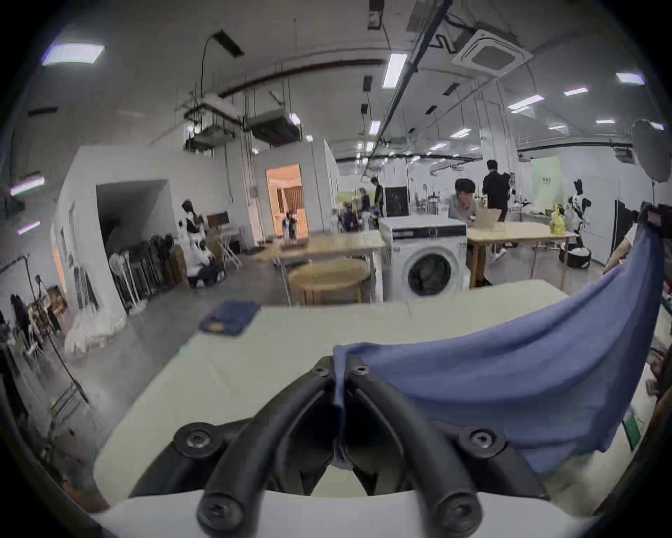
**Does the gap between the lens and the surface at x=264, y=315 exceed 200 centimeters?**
no

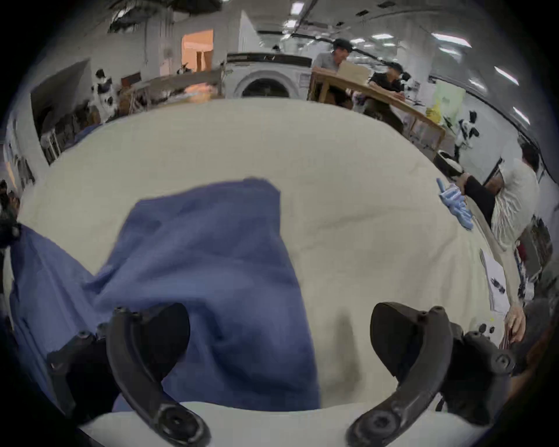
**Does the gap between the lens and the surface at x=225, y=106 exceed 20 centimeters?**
yes

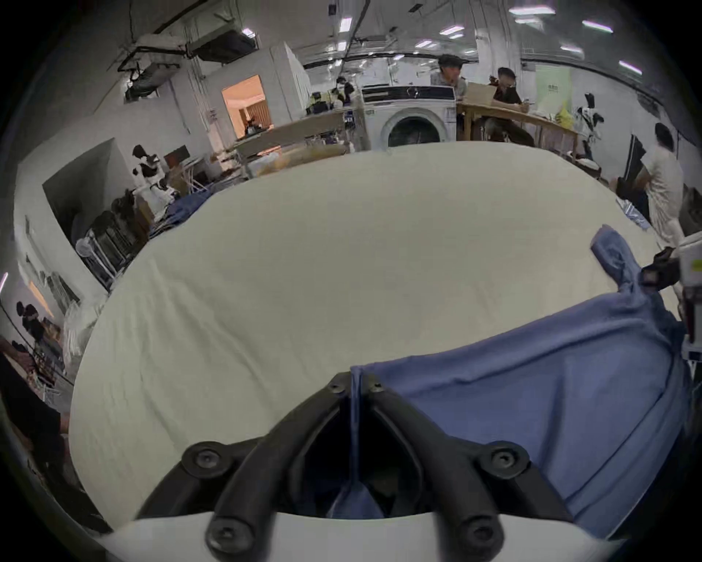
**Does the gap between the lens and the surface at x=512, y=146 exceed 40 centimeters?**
yes

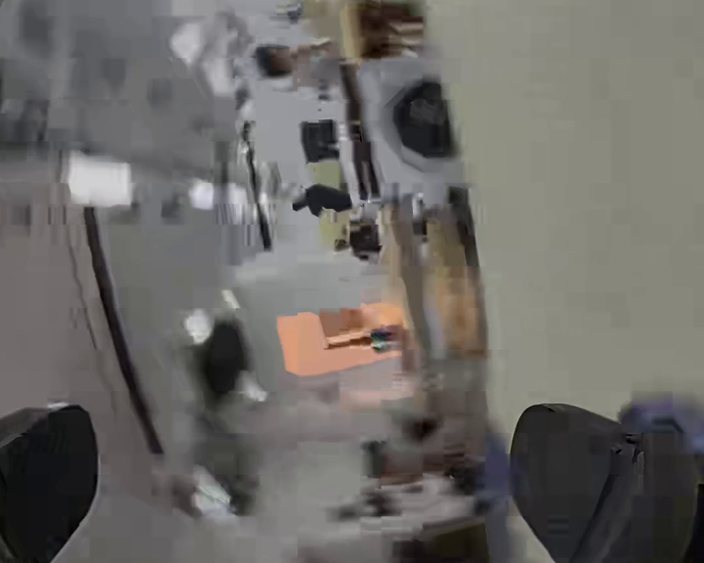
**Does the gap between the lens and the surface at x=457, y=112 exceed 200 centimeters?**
no

